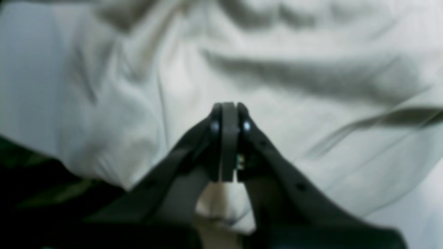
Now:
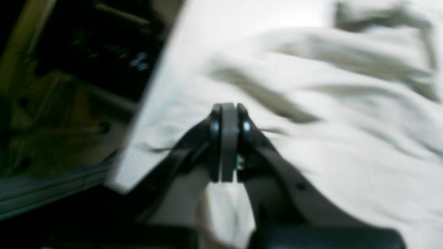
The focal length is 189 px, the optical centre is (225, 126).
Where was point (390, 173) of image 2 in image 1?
[343, 53]
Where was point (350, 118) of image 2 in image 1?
out of view
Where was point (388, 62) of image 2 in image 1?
out of view
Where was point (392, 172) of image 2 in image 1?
[346, 51]
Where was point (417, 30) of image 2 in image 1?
out of view
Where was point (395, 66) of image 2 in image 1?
out of view
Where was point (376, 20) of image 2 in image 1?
out of view
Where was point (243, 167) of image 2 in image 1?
on the gripper
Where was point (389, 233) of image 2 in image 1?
on the gripper
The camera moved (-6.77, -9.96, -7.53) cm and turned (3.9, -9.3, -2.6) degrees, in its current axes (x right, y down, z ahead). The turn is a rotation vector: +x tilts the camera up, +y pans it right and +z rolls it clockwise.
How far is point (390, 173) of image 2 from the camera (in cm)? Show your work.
Match in image 1: (343, 53)
Lens distortion: small
Corrected for the turn = (343, 53) rotated by (-3.9, 9.3, 2.6) degrees = (391, 66)
Disparity in y = 66 - 173 = -107 px
Pixels from centre = 66 - 126 = -60 px
Depth = (focal length · move down - pixels from centre · move ahead) / disparity = (189 · (-9.96) - (-60) · (-7.53)) / (-107) = (-1882.44 - 451.8) / (-107) = -2334.24 / (-107) = 21.8 cm
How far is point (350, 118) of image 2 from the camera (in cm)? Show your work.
Match in image 1: out of view, so can't triangulate
Depth by eye ≈ 22.5 cm
